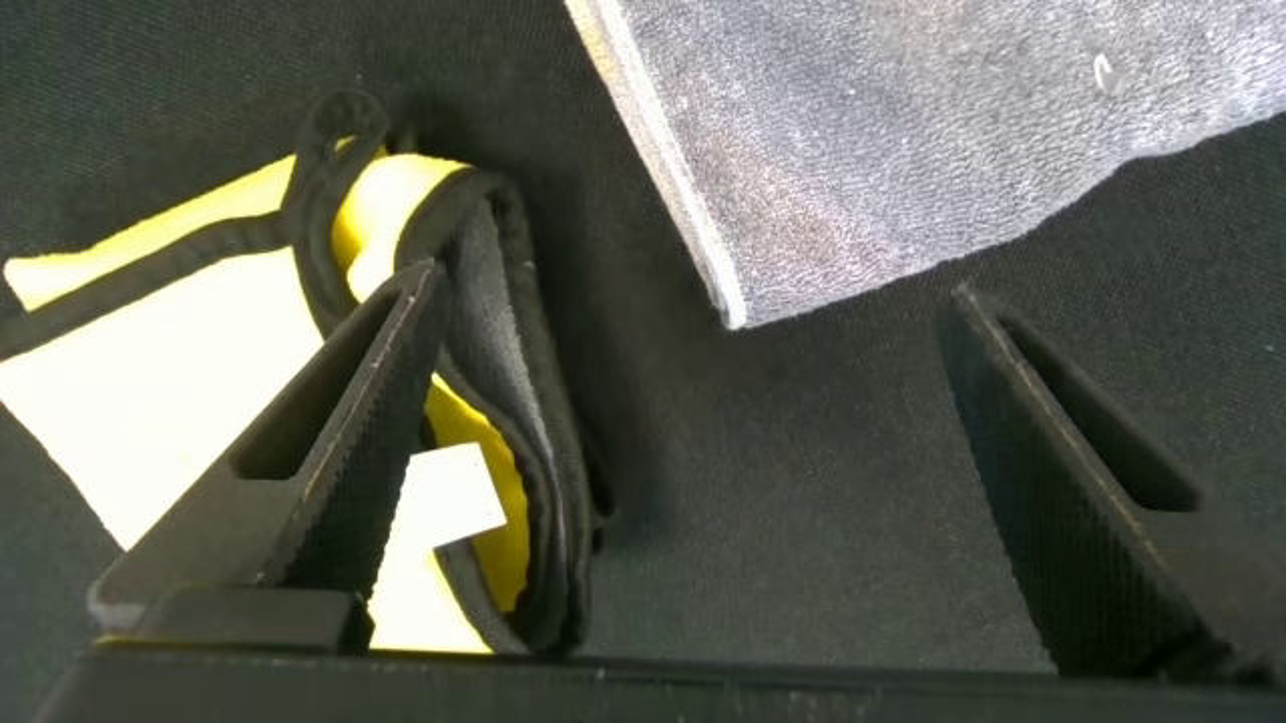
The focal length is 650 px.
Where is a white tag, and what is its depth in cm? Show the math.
Location: (449, 505)
Edges: (422, 455), (450, 540)
Size in the image = √((450 - 422)² + (540 - 455)²) = 89 px
Actual size ≈ 2.3 cm
Depth = focal length × actual size / size in the image = 650 × 2.3 / 89 = 16.8 cm
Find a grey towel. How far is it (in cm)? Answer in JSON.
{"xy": [869, 133], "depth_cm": 18.6}
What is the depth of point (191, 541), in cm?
6.6
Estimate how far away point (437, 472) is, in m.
0.168
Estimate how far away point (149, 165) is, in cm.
21.0
